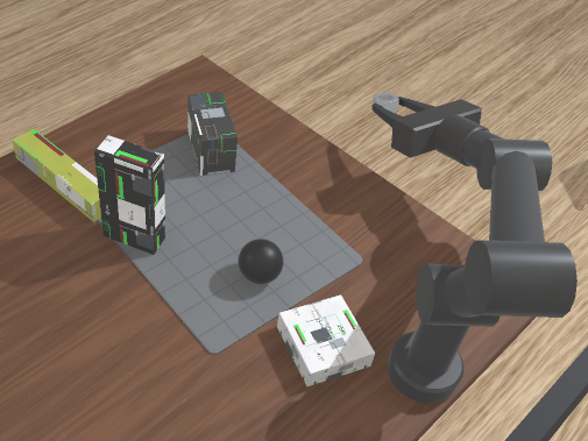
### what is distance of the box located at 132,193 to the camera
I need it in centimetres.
The box located at 132,193 sits about 103.9 centimetres away.

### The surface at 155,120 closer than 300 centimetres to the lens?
Yep

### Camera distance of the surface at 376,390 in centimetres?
About 101.6 centimetres from the camera.

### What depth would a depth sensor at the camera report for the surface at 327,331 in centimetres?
102.9 centimetres, roughly.

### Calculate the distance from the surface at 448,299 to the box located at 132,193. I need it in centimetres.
About 45.4 centimetres.

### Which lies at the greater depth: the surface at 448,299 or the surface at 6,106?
The surface at 6,106 is farther.

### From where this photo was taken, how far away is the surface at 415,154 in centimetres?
That's 117.7 centimetres.

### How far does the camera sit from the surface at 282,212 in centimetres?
Close to 121.2 centimetres.

